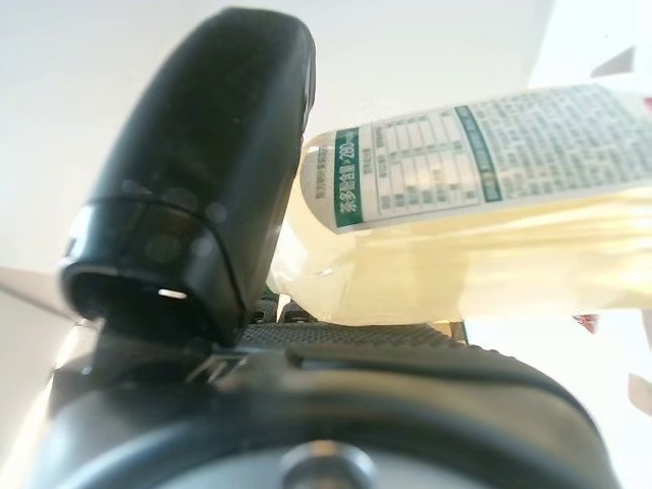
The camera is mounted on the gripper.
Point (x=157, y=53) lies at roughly 0.215m from the camera.
